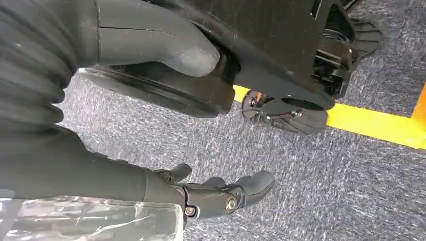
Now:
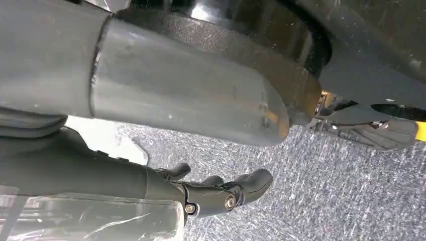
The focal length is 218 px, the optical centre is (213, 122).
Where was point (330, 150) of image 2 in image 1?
[266, 137]
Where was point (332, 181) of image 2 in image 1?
[269, 163]
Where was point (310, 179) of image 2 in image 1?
[251, 164]
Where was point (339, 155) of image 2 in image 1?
[273, 141]
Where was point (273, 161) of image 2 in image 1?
[220, 150]
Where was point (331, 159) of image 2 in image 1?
[267, 145]
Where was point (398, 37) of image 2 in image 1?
[277, 57]
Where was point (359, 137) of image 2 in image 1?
[287, 125]
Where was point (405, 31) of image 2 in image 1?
[281, 53]
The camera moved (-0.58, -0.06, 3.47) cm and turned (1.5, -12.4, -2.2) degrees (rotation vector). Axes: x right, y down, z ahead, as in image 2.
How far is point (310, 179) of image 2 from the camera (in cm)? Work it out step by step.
Same point in image 1: (251, 164)
Lens distortion: small
Corrected for the turn = (251, 164) rotated by (-1.5, 12.4, 2.2) degrees = (301, 175)
Disparity in x = 301 - 310 = -9 px, too small to triangulate
Depth ~ 42.9 cm
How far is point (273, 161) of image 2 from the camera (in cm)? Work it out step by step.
Same point in image 1: (220, 150)
Lens distortion: small
Corrected for the turn = (220, 150) rotated by (-1.5, 12.4, 2.2) degrees = (267, 158)
Disparity in x = 267 - 273 = -6 px, too small to triangulate
Depth ~ 47.9 cm
